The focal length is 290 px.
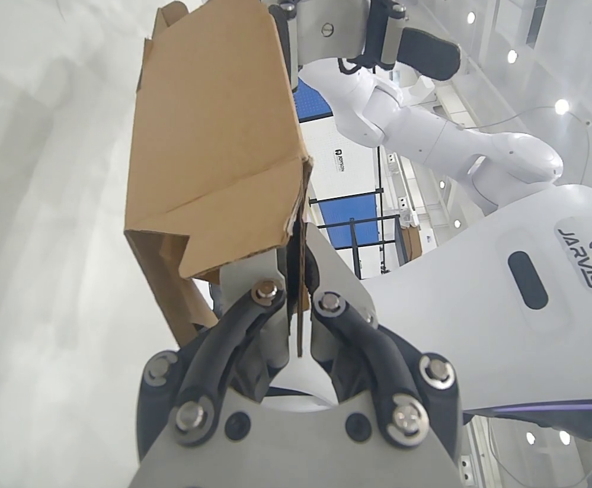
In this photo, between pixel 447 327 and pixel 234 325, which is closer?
pixel 234 325

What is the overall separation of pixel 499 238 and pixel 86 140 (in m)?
0.462

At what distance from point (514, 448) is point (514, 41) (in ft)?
20.217

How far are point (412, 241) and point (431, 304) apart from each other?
1.646m

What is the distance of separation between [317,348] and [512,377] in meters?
0.323

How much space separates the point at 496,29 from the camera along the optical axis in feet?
13.442

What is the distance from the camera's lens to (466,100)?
16.055ft

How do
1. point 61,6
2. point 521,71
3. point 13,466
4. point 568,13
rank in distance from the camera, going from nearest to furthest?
point 13,466, point 61,6, point 568,13, point 521,71

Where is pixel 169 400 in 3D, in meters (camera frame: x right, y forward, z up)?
(-0.030, 0.068, -0.037)

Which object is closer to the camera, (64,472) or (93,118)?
(64,472)

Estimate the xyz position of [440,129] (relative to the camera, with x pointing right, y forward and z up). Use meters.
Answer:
(0.242, 0.455, 0.191)

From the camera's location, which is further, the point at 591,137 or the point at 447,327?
the point at 591,137

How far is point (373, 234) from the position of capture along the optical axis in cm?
322.8

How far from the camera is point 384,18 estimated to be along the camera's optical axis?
164mm

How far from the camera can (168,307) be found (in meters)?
0.121

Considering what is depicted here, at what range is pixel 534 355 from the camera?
0.282 m

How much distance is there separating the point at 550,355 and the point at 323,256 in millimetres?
316

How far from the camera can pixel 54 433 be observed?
0.619ft

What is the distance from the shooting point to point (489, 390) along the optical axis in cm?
31.6

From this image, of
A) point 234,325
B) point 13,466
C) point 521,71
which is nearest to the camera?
point 234,325

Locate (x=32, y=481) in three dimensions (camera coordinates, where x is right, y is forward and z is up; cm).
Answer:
(-16.6, 16.7, -15.1)

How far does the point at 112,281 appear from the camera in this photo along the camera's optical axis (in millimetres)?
255

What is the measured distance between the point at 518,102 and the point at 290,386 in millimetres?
5728
